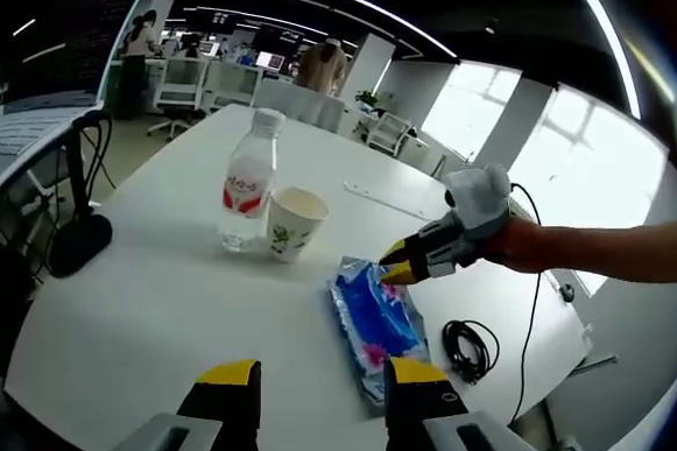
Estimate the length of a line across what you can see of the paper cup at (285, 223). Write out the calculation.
True size ≈ 8.9 cm
Opposite edges: (269, 246), (308, 191)
Apparent size = √((308 - 269)² + (246 - 191)²) = 67 px
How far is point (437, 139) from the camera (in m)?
3.712
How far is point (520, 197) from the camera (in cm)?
216.4
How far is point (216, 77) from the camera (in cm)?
192.8
